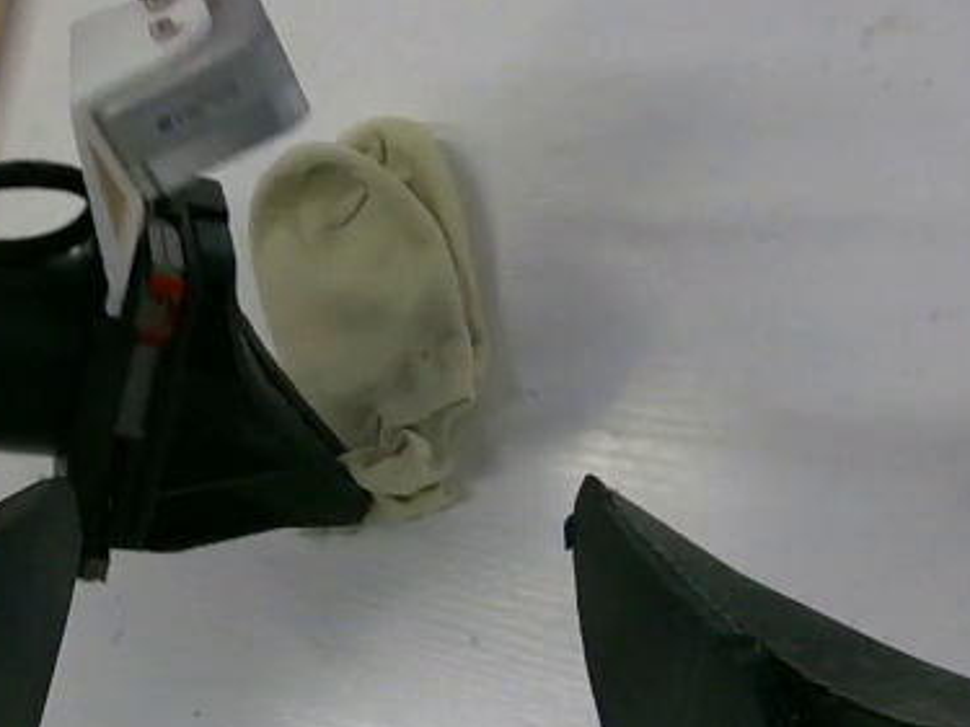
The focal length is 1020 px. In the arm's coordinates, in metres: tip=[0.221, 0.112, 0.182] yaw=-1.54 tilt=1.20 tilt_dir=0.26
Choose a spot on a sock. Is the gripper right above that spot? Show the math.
Sock: at (355, 272)
Going straight down, the gripper lands at: (649, 585)
Gap right in the picture ≈ -0.092 m
Gap up in the picture ≈ 0.111 m
Picture right, in the arm's axes = (cos(yaw), sin(yaw)) = (cos(-1.54), sin(-1.54)) = (0.031, -1.000)
Picture up, in the arm's axes = (-sin(yaw), cos(yaw)) = (1.000, 0.031)
Move = gap right * picture right + gap up * picture up = -0.092 * (0.031, -1.000) + 0.111 * (1.000, 0.031) = (0.108, 0.095) m
Goal = tip + move = (0.221, 0.112) + (0.108, 0.095) = (0.329, 0.207) m
Length of the move = sqrt(0.108^2 + 0.095^2) = 0.144 m
Lined up (within 0.02 m)? 0.144 >= 0.02, so no
